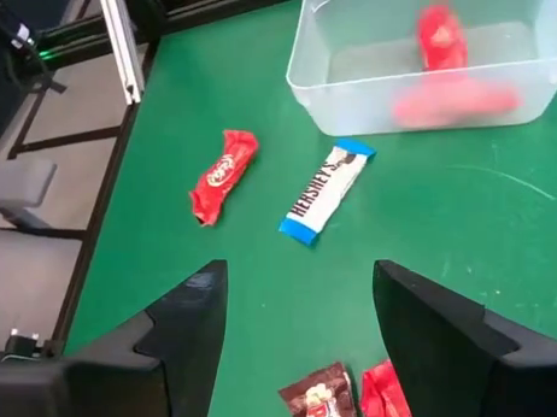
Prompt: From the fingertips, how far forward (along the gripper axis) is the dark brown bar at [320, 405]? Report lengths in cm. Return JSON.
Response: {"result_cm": 7.7}

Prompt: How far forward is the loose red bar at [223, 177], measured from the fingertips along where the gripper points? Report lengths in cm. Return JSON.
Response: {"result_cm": 22.8}

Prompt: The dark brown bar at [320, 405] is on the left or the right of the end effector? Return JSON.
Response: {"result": "right"}

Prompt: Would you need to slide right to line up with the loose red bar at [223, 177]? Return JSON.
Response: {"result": false}

